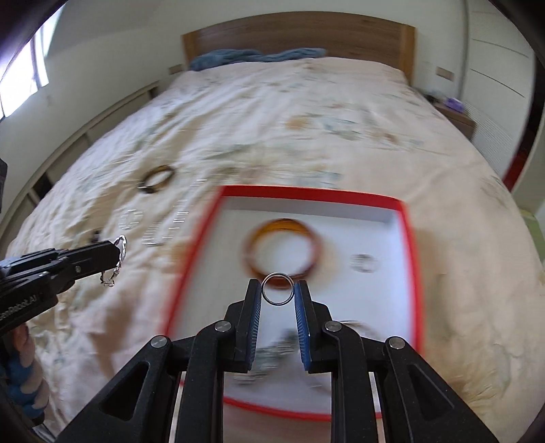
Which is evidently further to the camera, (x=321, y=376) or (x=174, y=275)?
(x=174, y=275)

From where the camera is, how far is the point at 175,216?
0.268 m

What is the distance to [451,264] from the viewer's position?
0.177 m

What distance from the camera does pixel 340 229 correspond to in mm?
225

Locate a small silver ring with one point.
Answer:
(278,289)

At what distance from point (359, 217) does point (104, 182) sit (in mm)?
527

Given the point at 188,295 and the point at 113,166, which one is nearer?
the point at 188,295

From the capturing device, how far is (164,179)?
1.077 feet

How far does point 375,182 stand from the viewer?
262mm

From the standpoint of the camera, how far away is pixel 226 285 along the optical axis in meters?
0.200

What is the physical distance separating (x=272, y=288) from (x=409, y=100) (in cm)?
92.9

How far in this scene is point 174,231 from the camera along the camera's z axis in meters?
0.249

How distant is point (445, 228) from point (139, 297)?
38.3 cm

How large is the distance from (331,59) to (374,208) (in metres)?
1.213

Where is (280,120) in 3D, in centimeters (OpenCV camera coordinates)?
(0.6, -25.5, 42.9)

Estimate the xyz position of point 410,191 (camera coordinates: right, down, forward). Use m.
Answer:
(0.184, -0.057, 0.245)

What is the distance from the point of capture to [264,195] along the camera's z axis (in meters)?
0.230

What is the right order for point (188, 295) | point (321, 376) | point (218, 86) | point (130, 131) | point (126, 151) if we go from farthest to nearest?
point (218, 86) > point (130, 131) > point (126, 151) > point (188, 295) > point (321, 376)
